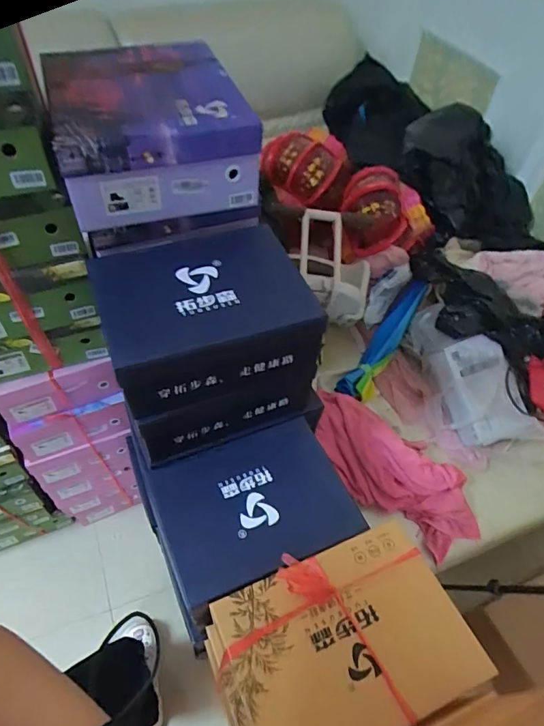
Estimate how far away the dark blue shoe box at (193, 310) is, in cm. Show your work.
Edge pixels: (106, 346), (310, 290)
Actual size ~ 32.6 cm
Size in the image = sqrt((310 - 106)**2 + (346 - 290)**2) = 212 px
Focal length ~ 460 px
Depth = focal length * actual size / size in the image = 460 * 32.6 / 212 = 70.7 cm
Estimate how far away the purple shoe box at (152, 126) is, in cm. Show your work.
Edge pixels: (52, 138), (263, 138)
Actual size ~ 33.7 cm
Size in the image = 263 - 52 = 211 px
Depth = focal length * actual size / size in the image = 460 * 33.7 / 211 = 73.5 cm
